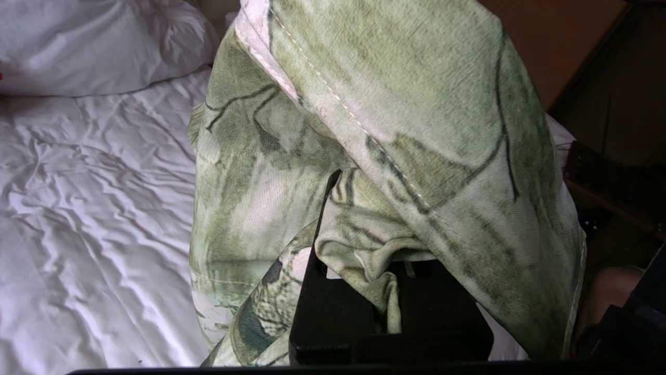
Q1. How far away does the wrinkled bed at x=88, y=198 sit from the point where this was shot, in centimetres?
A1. Roughly 55.4 centimetres from the viewpoint.

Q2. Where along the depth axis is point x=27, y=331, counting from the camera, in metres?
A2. About 0.381 metres.

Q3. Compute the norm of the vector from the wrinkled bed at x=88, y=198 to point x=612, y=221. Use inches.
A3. I get 49.1 inches.

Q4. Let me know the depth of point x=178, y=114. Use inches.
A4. About 33.2 inches.

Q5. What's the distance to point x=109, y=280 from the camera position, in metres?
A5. Its depth is about 0.459 metres.

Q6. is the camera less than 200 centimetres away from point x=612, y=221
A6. yes

